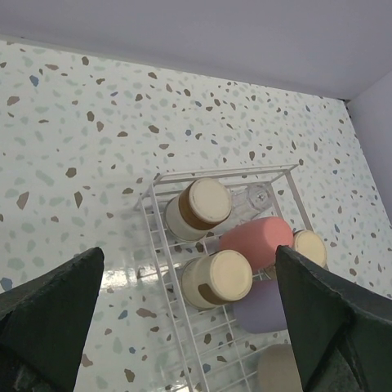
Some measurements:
Input: Is the coral-red cup at (x=258, y=237) inside 20 inches of the manipulator's finger tips?
Output: yes
Input: What is the remaining forward travel for the fingers to reach the brown-grey cup at (x=198, y=208)? Tell me briefly.
Output: 7.4 inches or so.
